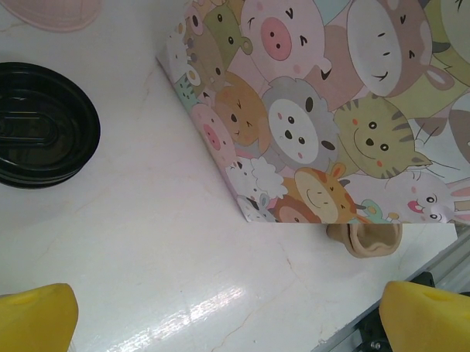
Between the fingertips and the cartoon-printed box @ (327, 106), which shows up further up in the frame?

The cartoon-printed box @ (327, 106).

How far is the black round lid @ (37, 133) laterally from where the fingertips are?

Left 14.4 centimeters.

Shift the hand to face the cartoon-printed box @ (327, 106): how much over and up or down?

Right 6.1 centimeters, up 3.6 centimeters.

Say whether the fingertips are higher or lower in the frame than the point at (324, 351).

Higher.

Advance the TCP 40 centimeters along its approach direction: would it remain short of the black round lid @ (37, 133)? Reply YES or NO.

NO.

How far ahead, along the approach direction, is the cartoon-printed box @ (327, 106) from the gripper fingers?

11.7 centimeters.

